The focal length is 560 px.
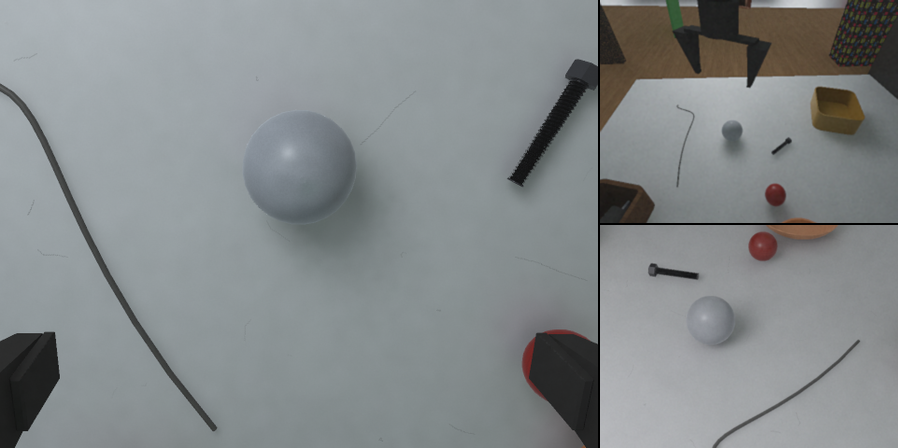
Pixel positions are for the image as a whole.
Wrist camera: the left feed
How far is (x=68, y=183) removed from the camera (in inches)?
12.05

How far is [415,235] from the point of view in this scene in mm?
327

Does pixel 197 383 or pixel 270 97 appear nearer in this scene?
pixel 270 97

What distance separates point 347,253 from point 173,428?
0.16 meters

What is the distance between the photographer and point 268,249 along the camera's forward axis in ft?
1.06

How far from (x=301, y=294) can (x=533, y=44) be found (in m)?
0.18

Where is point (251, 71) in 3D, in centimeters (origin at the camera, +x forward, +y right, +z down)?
(29.5, -2.5, -8.0)

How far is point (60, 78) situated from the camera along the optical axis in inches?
11.40

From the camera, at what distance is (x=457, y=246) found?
0.33 meters

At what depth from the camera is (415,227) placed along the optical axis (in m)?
0.33

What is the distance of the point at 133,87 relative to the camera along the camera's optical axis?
0.29 meters

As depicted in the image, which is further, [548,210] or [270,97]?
[548,210]

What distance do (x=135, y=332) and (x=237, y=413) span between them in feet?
0.27

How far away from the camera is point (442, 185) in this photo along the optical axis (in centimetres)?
31.9

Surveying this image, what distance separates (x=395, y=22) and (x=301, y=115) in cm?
7.6

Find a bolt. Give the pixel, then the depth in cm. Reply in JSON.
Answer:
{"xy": [558, 116], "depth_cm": 30.1}

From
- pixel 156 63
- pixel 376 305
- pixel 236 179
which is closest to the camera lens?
pixel 156 63

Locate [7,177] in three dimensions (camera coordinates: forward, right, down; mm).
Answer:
(303, -160, -26)
